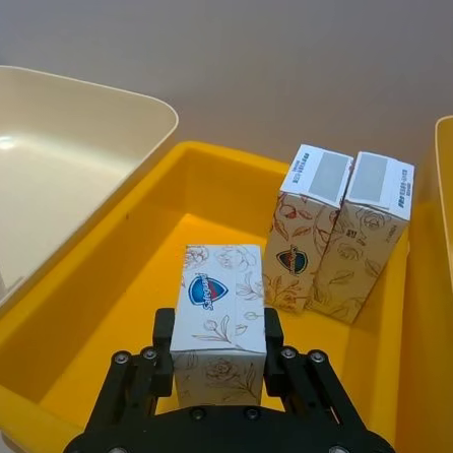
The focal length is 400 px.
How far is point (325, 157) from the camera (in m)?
0.254
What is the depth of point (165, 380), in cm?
14.5
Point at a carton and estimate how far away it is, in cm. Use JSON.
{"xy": [218, 330], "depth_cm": 15.2}
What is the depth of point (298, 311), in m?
0.281
